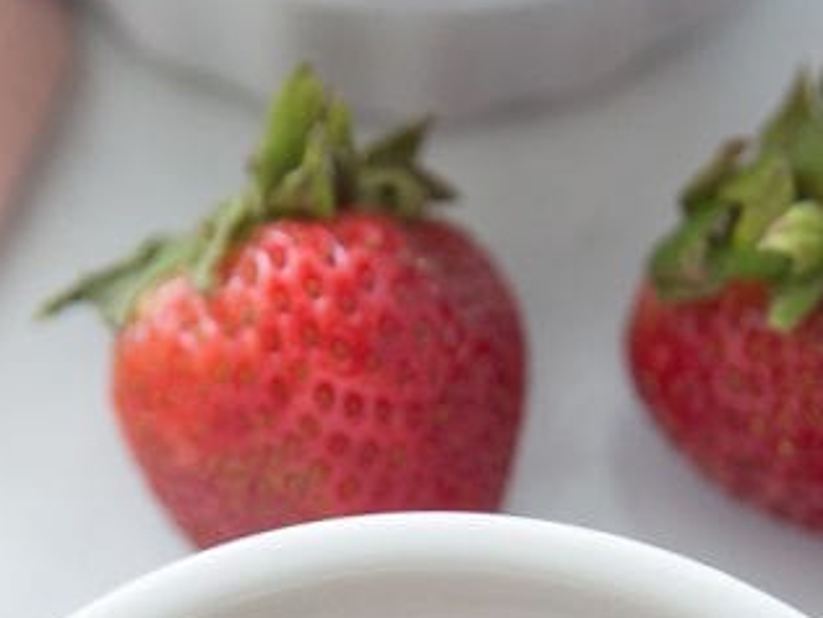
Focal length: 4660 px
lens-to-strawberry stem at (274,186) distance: 0.360 m
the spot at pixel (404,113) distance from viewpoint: 0.388 m
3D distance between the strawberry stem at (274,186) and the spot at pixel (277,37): 0.023 m
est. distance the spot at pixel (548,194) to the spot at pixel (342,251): 0.040 m
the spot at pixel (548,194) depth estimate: 0.391 m
